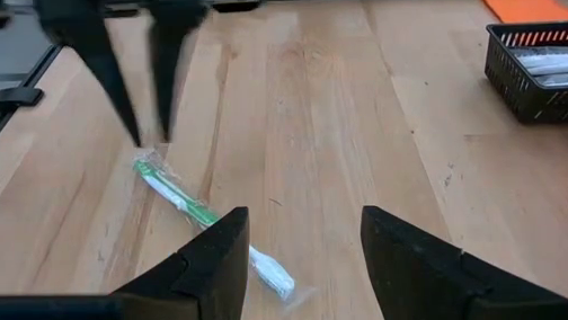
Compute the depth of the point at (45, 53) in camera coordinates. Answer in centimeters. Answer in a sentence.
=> In camera coordinates, the point at (45, 53) has a depth of 46.6 cm.
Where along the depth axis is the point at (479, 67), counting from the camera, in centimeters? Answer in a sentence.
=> Along the camera's viewing axis, the point at (479, 67) is 42.7 cm out.
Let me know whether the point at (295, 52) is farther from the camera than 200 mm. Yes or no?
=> yes
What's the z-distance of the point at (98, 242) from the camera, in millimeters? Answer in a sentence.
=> The point at (98, 242) lies at roughly 277 mm from the camera.
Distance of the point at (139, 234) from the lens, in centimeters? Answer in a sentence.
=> The estimated depth of the point at (139, 234) from the camera is 28.2 cm.
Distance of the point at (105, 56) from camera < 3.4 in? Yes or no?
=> no
